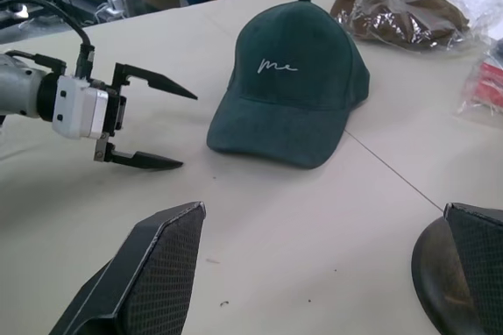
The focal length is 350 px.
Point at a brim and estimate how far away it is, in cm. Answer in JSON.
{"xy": [299, 137], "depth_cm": 39.5}
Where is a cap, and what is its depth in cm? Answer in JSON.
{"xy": [301, 75], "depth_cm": 40.1}
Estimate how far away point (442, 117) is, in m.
0.466
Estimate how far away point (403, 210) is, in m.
0.346
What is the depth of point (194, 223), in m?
0.093
